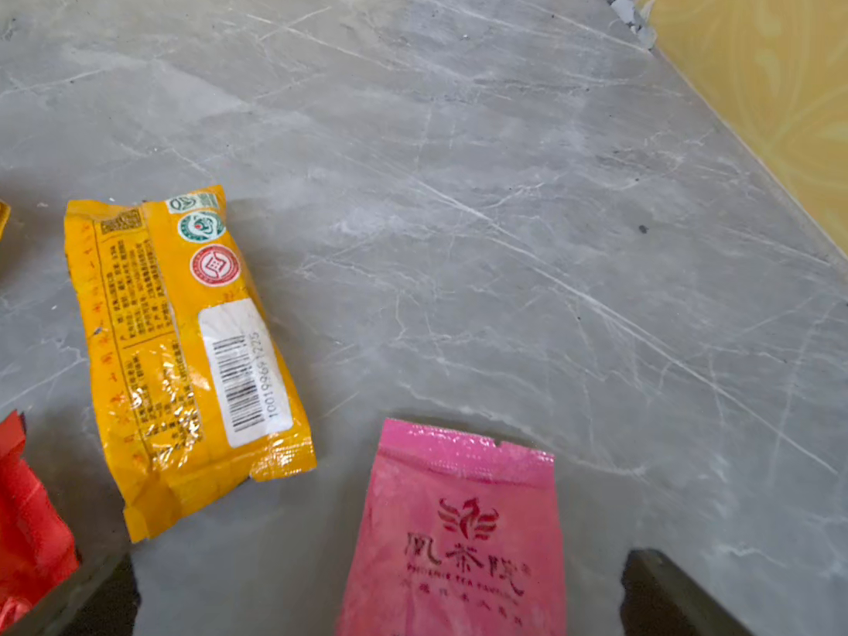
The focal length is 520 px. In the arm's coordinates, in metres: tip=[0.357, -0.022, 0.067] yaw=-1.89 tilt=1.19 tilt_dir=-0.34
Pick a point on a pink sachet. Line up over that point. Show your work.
Pink sachet: pixel (448, 575)
Spot straight below the gripper: (361, 618)
Error right in the picture ≈ 0.021 m
Error up in the picture ≈ 0.009 m
Picture right, in the arm's axes = (cos(yaw), sin(yaw)) = (cos(-1.89), sin(-1.89)) = (-0.314, -0.949)
Picture up, in the arm's axes = (-sin(yaw), cos(yaw)) = (0.949, -0.314)
Move = error right * picture right + error up * picture up = 0.021 * (-0.314, -0.949) + 0.009 * (0.949, -0.314) = (0.002, -0.023) m
New position = tip + move = (0.357, -0.022) + (0.002, -0.023) = (0.359, -0.045) m
Distance to move = sqrt(0.002^2 + (-0.023)^2) = 0.023 m
Already lined up (within 0.02 m)? 0.023 >= 0.02, so no
